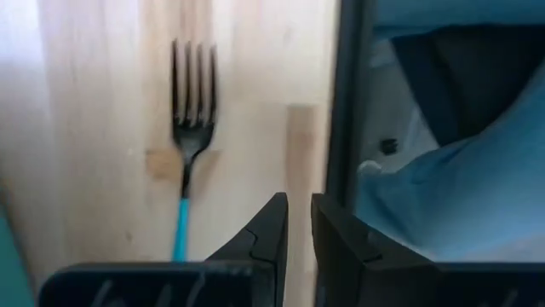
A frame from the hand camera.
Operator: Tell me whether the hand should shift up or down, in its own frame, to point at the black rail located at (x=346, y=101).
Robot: up
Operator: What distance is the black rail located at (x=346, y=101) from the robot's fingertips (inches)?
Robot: around 2.9 in
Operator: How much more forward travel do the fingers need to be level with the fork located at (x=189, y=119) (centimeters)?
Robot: around 4.5 cm
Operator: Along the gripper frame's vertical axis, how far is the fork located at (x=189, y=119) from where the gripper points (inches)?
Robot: 0.9 in up
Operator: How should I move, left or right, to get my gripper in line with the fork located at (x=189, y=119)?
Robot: left
